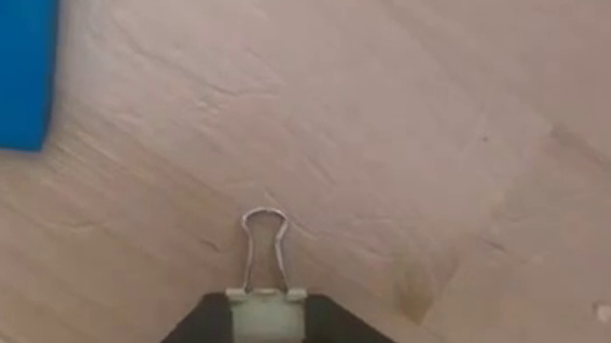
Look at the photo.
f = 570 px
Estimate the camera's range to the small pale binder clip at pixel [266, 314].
It's roughly 4.1 inches from the lens.
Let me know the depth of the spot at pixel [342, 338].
Around 3.3 inches.
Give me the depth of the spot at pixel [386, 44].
Estimated at 4.4 inches.
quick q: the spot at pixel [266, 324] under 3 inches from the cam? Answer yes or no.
No.
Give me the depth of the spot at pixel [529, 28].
The camera is 4.6 inches from the spot at pixel [529, 28].
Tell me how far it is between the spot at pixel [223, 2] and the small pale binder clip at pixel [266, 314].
Somewhere around 2.3 inches.
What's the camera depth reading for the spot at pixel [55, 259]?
4.0 inches or so.
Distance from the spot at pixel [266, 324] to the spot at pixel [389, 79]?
Around 2.0 inches.
